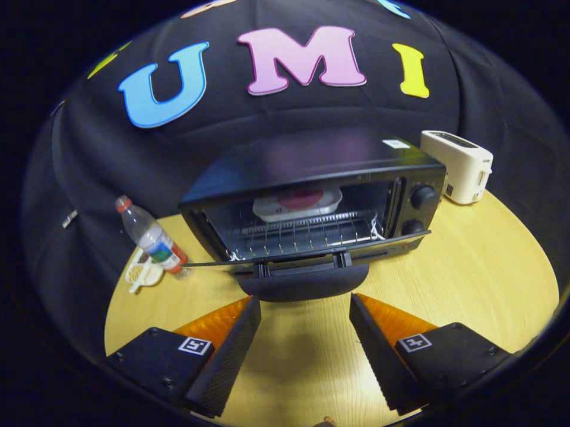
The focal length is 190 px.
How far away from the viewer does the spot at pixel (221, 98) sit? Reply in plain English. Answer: It's about 455 mm away.
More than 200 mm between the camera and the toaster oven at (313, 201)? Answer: yes
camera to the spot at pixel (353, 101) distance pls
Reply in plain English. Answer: Around 494 mm.
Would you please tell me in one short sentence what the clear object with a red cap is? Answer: It is a plastic bottle.
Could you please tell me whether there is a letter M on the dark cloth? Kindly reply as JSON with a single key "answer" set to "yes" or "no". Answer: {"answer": "yes"}
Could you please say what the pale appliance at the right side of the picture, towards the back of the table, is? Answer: A toaster
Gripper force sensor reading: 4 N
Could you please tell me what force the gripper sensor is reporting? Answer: 4 N
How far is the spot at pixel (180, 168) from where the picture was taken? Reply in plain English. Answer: The camera is 579 mm from the spot at pixel (180, 168).
